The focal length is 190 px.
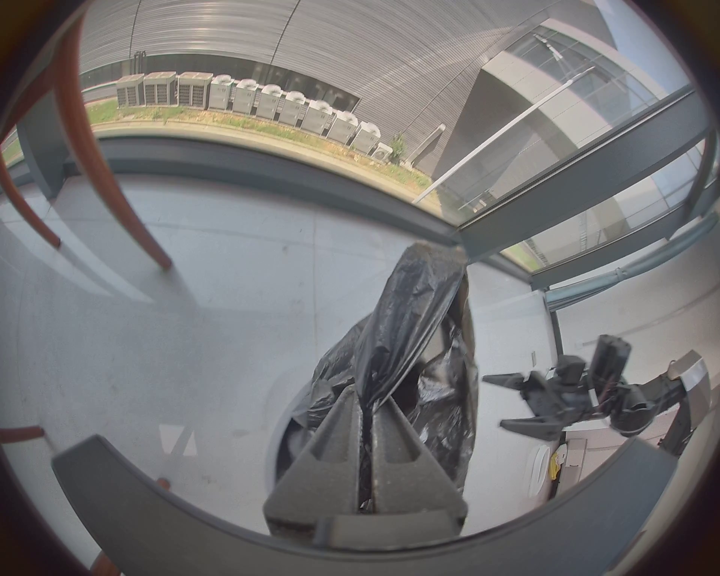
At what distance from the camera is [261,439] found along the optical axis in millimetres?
281

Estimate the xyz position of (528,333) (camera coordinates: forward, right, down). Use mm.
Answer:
(1181, 1291, 346)

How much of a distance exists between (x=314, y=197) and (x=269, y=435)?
21.76 inches

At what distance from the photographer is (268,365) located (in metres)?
0.335

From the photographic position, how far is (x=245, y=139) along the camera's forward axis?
1.201 ft

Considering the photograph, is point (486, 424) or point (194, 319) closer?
point (194, 319)

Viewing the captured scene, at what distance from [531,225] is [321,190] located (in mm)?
723

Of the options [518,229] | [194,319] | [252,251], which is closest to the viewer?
[194,319]

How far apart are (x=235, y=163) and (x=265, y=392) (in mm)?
497

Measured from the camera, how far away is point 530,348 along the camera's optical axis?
1.130 meters

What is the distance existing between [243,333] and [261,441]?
0.208 m

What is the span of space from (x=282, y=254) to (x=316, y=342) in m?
0.208

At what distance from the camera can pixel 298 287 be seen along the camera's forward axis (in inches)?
16.33

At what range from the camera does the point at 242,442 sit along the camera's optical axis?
261 mm

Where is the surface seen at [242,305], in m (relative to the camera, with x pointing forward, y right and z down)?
(0.343, -0.227, 0.033)

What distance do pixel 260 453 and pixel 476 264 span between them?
1133 millimetres

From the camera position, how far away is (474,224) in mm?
752

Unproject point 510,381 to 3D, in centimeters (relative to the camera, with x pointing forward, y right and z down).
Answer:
(23.5, 23.0, 14.3)

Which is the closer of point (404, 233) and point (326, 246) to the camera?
point (326, 246)

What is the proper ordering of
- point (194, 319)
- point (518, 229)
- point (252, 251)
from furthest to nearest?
point (518, 229)
point (252, 251)
point (194, 319)

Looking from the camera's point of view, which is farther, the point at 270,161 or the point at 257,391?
the point at 270,161

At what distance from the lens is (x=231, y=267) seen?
0.349m

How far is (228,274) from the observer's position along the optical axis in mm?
344
